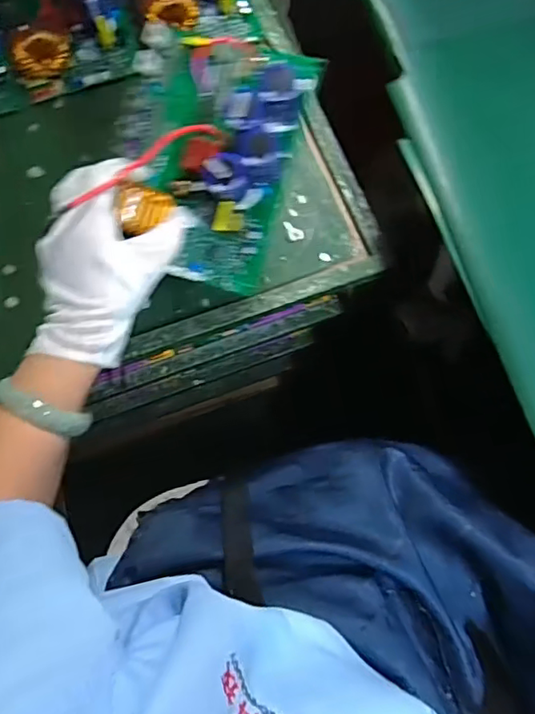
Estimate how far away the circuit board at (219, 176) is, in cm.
44.9
